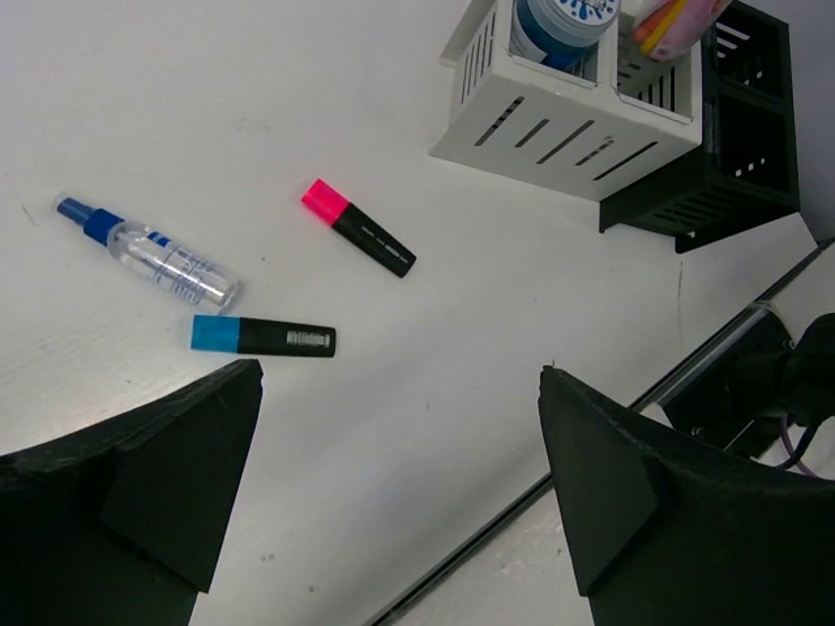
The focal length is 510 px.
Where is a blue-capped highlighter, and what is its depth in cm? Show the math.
Pixel: (239, 335)
Edge pixels: (192, 332), (335, 342)
Size in pixels = sqrt((335 - 192)^2 + (342 - 332)^2) = 143 px
True size ≈ 10.4 cm
Depth = focal length * true size / size in pixels = 510 * 10.4 / 143 = 37.1 cm
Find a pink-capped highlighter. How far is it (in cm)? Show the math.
Pixel: (343, 215)
Edge pixels: (310, 190), (410, 268)
Size in pixels = sqrt((410 - 310)^2 + (268 - 190)^2) = 127 px
True size ≈ 10.3 cm
Depth = focal length * true size / size in pixels = 510 * 10.3 / 127 = 41.4 cm
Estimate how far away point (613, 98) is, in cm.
38.3
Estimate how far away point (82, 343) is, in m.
0.353
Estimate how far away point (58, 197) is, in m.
0.364
